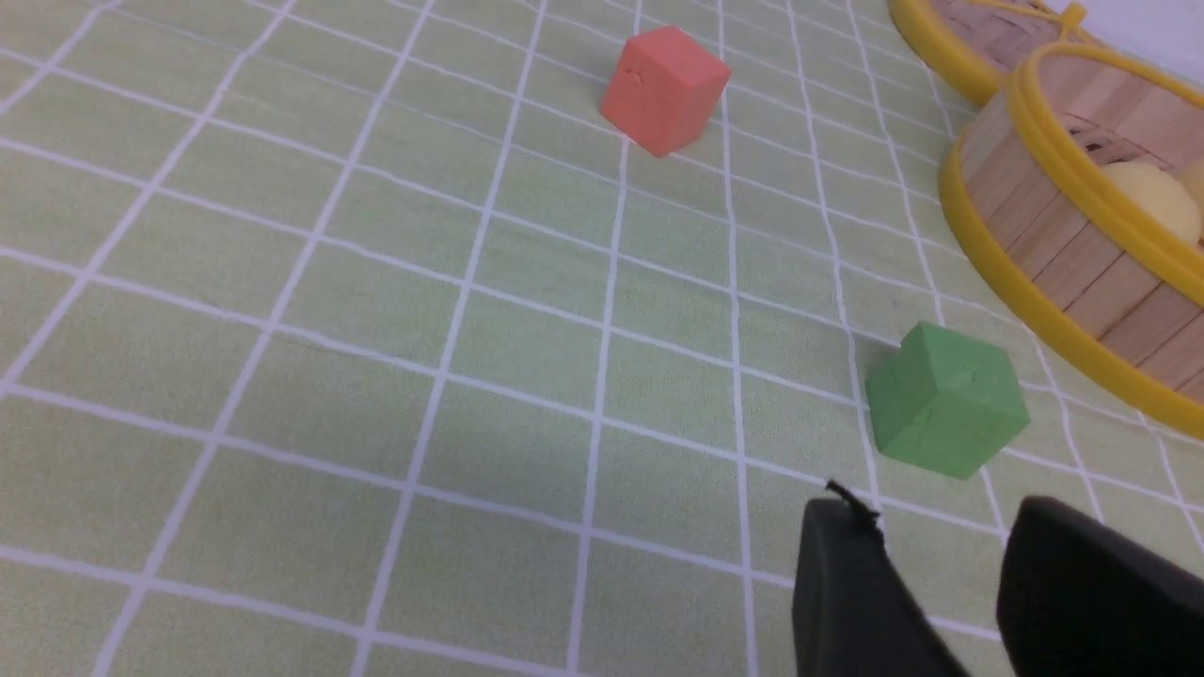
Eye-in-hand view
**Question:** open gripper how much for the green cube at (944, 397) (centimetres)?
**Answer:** It measures about 5.4 centimetres.

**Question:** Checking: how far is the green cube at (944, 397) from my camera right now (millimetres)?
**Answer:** Around 271 millimetres.

